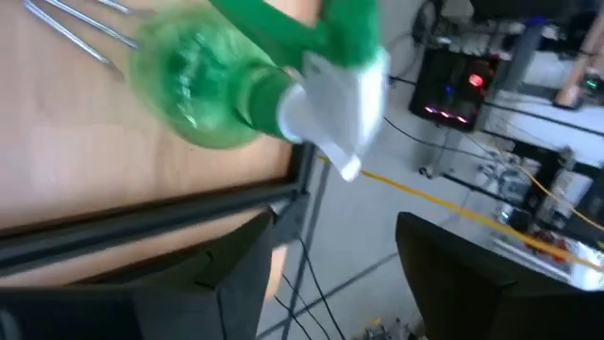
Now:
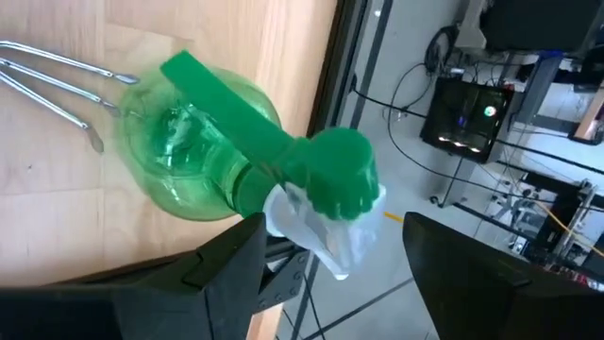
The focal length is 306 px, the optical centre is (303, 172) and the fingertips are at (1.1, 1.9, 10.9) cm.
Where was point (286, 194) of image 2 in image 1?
[302, 85]
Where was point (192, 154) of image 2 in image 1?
[206, 81]
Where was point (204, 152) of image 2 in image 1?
[217, 79]
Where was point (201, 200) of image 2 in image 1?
[218, 125]
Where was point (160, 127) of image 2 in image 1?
[175, 60]
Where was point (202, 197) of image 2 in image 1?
[219, 122]
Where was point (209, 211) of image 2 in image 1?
[226, 136]
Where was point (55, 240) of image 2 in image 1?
[82, 173]
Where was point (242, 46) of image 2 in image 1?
out of view
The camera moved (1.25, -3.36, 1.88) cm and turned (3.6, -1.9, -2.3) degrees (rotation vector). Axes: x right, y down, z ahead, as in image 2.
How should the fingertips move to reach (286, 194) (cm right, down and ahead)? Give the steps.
In image 1: (302, 85)
Lens distortion: small
Without the rotation = (302, 85) rotated by (-3.6, 1.9, 2.3) degrees = (315, 106)
Shift in y = 106 − 194 = -88 px
Pixels from centre = 106 − 172 = -66 px
Depth = (focal length × move down − pixels from centre × move ahead) / shift = (306 × (-3.36) − (-66) × 1.88) / (-88) = (-1028.16 − (-124.08)) / (-88) = -904.08 / (-88) = 10.3 cm
Right of the camera = (x − centre x) × depth / focal length = (286 − 303) × 10.3 / 306 = -0.6 cm
Down from the camera = (y − centre y) × depth / focal length = (194 − 172) × 10.3 / 306 = 0.7 cm
From the fingertips = (right, down, depth) − fingertips = (-0.6, 0.7, 10.3) − (1.1, 1.9, 10.9) = (-1.7, -1.2, -0.6) cm
If I closed now, would that point be between the fingertips? maybe
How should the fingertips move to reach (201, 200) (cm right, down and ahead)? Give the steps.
In image 1: (218, 125)
Lens distortion: small
Without the rotation = (218, 125) rotated by (-3.6, 1.9, 2.3) degrees = (231, 142)
Shift in y = 142 − 200 = -58 px
Pixels from centre = 142 − 172 = -30 px
Depth = (focal length × move down − pixels from centre × move ahead) / shift = (306 × (-3.36) − (-30) × 1.88) / (-58) = (-1028.16 − (-56.4)) / (-58) = -971.76 / (-58) = 16.8 cm
Right of the camera = (x − centre x) × depth / focal length = (201 − 303) × 16.8 / 306 = -5.6 cm
Down from the camera = (y − centre y) × depth / focal length = (200 − 172) × 16.8 / 306 = 1.5 cm
From the fingertips = (right, down, depth) − fingertips = (-5.6, 1.5, 16.8) − (1.1, 1.9, 10.9) = (-6.7, -0.4, 5.9) cm
If I closed now, would that point be between the fingertips? no
